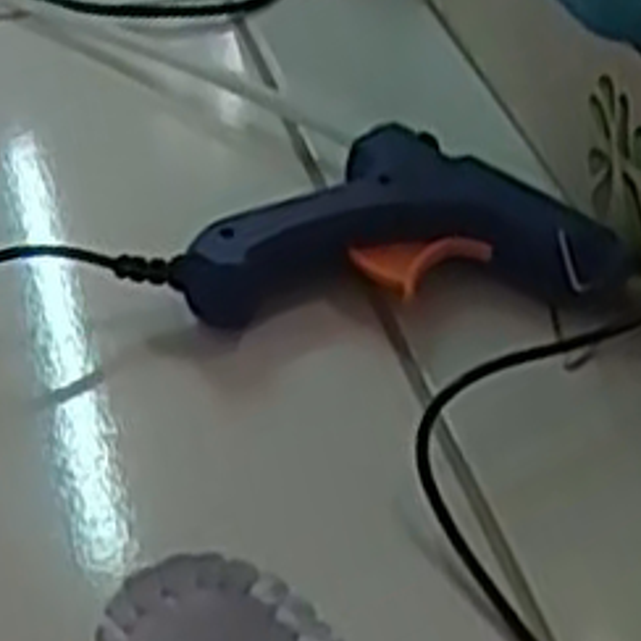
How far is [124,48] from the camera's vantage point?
63.5cm

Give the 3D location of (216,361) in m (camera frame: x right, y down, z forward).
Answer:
(-0.030, 0.012, 0.469)

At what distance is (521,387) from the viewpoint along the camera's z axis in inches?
16.83

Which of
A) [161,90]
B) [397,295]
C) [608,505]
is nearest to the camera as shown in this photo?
[608,505]

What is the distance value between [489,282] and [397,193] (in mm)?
40

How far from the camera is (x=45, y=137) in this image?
2.250 ft

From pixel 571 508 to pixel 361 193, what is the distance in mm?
121

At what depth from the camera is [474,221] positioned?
484 millimetres

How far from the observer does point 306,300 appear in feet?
1.570

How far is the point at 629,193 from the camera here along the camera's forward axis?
1.562 ft

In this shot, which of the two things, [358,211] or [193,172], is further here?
[193,172]

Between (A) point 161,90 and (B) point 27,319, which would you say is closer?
(B) point 27,319

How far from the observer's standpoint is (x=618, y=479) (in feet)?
1.393

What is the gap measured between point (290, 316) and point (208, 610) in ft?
0.479

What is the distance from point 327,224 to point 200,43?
0.191 m

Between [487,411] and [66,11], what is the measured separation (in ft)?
0.909

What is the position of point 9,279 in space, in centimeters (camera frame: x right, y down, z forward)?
(-8.7, -1.1, 45.2)

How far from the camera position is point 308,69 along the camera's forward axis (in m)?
0.670

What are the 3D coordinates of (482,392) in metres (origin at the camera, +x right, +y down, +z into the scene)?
(0.043, 0.019, 0.426)

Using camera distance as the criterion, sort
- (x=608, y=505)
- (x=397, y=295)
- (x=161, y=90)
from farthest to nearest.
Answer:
(x=161, y=90) → (x=397, y=295) → (x=608, y=505)

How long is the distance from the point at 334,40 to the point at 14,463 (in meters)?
0.251

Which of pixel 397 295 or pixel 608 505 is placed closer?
pixel 608 505

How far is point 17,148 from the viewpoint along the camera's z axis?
682 mm
